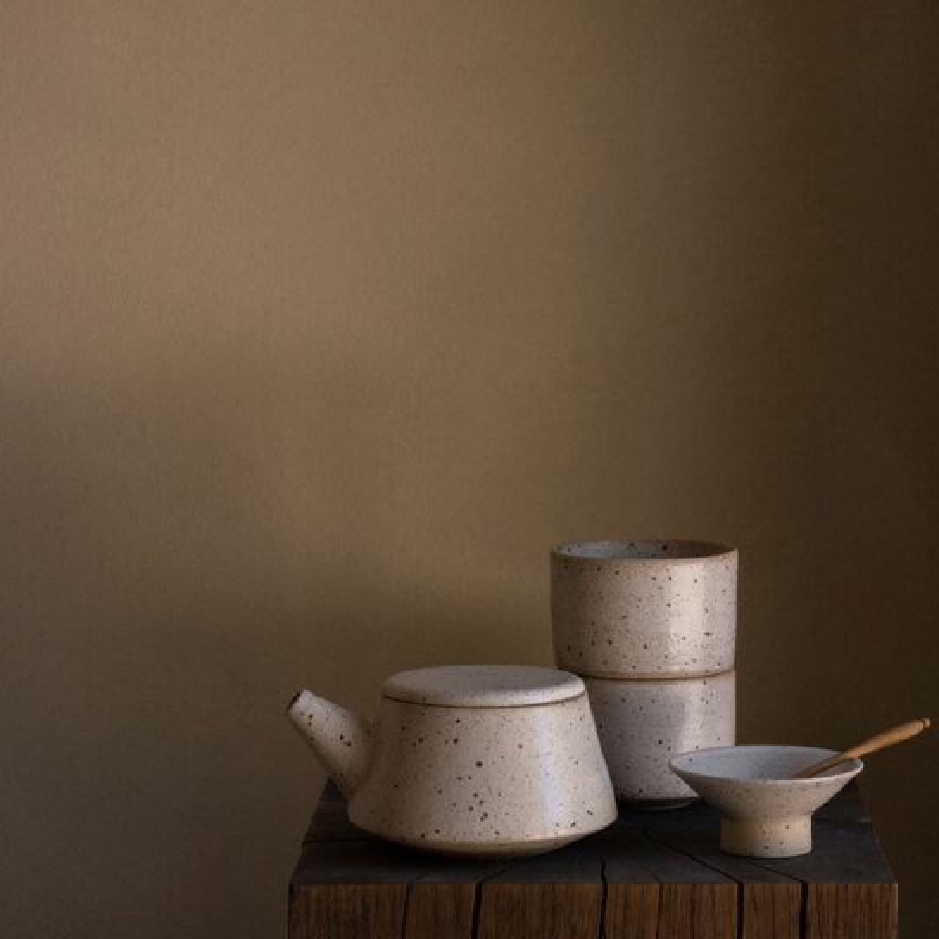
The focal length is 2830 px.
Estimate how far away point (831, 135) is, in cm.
155.0
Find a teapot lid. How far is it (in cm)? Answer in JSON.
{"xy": [484, 686], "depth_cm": 131.6}
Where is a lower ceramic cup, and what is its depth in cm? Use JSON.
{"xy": [660, 731], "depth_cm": 139.5}
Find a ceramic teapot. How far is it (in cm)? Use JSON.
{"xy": [466, 758], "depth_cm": 128.9}
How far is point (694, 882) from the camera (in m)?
1.267
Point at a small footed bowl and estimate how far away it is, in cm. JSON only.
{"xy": [763, 794], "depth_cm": 129.1}
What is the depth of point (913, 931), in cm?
161.6
